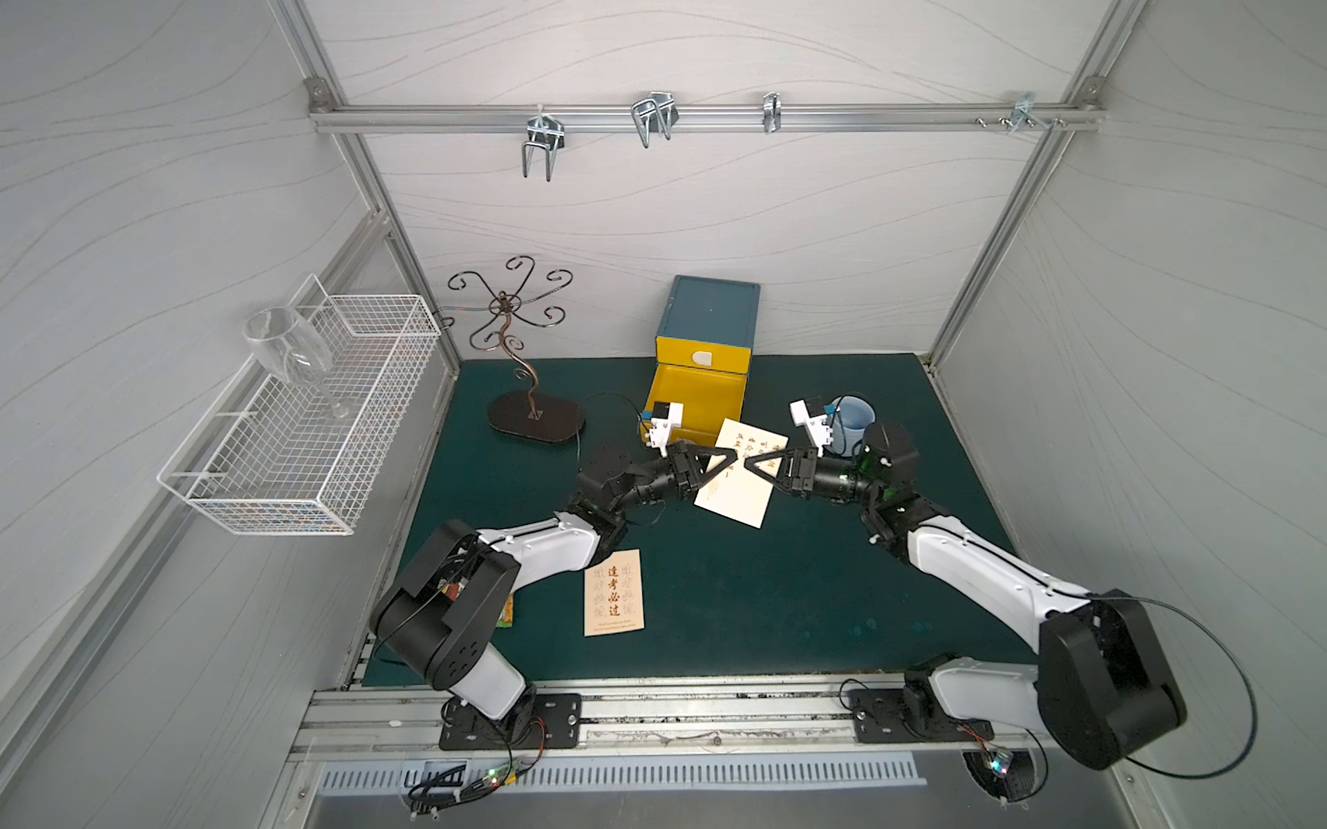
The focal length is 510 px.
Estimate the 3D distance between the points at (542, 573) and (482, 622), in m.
0.11
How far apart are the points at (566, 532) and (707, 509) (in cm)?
21.6
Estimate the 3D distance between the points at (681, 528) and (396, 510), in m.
0.65
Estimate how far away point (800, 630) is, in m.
0.83
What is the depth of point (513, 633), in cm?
83.2
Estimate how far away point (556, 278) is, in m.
0.91
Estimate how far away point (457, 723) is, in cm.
73.7
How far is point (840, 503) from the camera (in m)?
0.71
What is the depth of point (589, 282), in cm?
110.9
